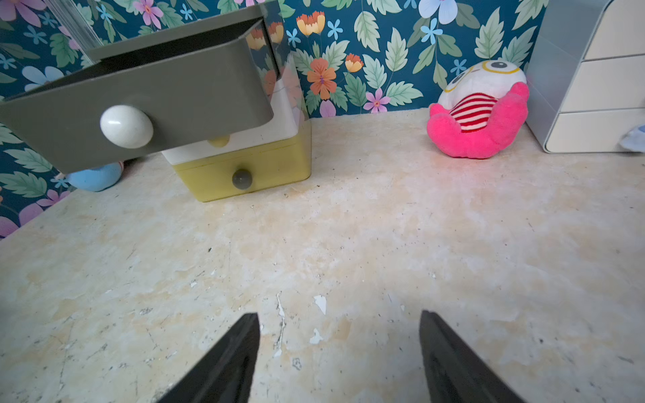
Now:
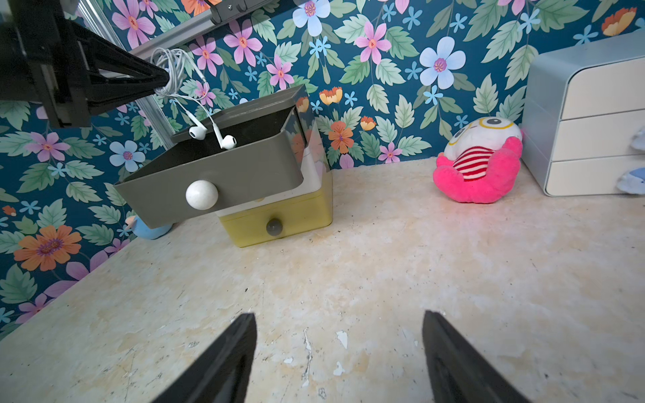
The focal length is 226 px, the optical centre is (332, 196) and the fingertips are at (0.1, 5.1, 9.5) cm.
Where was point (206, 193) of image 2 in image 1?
[131, 123]
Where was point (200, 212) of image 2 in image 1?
[130, 152]
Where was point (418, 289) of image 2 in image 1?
[405, 249]
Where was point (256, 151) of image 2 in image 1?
[204, 64]
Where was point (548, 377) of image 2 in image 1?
[542, 342]
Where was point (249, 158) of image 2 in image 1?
[195, 75]
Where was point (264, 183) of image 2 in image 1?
[219, 117]
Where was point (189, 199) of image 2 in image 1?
[106, 130]
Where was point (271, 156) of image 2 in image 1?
[226, 73]
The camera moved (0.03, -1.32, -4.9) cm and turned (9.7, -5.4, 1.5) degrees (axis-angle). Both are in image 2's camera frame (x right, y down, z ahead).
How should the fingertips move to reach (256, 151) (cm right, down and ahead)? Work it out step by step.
In image 1: (204, 64)
Lens distortion: small, but non-square pixels can throw off triangulation
Estimated depth ≈ 22.9 cm
Right of the camera ≈ -7.8 cm
Down from the camera ≈ -4.3 cm
From the fingertips = (right, down, depth) − fingertips = (-7.8, -4.3, 22.9) − (0.1, 5.1, 9.5) = (-7.9, -9.4, 13.4) cm
If I closed now, would that point be between the fingertips? no
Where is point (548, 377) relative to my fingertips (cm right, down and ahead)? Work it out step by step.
In image 1: (542, 342)
Lens distortion: small
With the camera's turn undone = (542, 342) rotated by (-9.7, 5.4, -1.5) degrees = (628, 418)
Shift in x = 628 − 548 = 80 px
Pixels from centre = 628 − 332 = 296 px
Depth = (focal length × move right − pixels from centre × move ahead) / shift = (226 × 0.03 − 296 × (-4.9)) / 80 = (6.78 − (-1450.4)) / 80 = 1457.18 / 80 = 18.2 cm
Right of the camera ≈ 17.3 cm
Down from the camera ≈ 13.7 cm
From the fingertips = (right, down, depth) − fingertips = (17.3, 13.7, 18.2) − (0.1, 5.1, 9.5) = (17.2, 8.6, 8.7) cm
If I closed now, would that point be between the fingertips? no
